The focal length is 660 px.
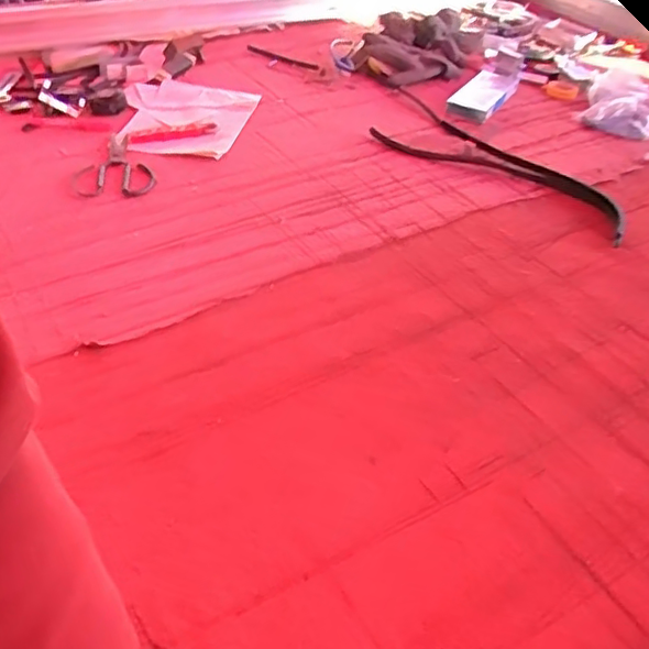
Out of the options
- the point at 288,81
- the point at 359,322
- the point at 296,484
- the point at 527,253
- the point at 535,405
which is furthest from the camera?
the point at 288,81

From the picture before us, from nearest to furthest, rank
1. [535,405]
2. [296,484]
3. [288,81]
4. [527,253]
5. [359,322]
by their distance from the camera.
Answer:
1. [296,484]
2. [535,405]
3. [359,322]
4. [527,253]
5. [288,81]

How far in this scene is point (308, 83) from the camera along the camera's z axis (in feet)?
4.222

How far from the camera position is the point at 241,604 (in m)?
0.518

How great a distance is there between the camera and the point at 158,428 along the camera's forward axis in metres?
0.644

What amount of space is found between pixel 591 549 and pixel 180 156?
2.689 feet

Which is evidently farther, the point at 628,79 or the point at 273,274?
the point at 628,79

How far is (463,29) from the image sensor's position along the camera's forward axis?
1301mm

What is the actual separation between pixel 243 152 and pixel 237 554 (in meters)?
0.726

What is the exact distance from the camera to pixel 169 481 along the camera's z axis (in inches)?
23.77

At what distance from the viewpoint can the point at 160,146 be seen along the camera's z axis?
1.084 metres

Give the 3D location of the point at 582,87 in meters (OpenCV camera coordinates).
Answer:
(0.451, -0.414, 1.146)

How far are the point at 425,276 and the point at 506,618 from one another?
0.427m

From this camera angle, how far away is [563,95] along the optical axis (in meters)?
1.160

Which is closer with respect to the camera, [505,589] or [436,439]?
[505,589]

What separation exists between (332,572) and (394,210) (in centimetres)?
55.7

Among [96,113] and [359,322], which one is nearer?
[359,322]

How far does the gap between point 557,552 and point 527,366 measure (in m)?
0.216

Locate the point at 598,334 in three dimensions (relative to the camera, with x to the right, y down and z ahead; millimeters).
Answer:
(313, 12, 747)

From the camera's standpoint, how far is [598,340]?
0.744m

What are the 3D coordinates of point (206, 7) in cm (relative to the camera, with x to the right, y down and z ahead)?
(-25.5, -68.4, 141.2)

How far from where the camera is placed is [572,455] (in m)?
0.628

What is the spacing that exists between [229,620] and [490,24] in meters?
1.198
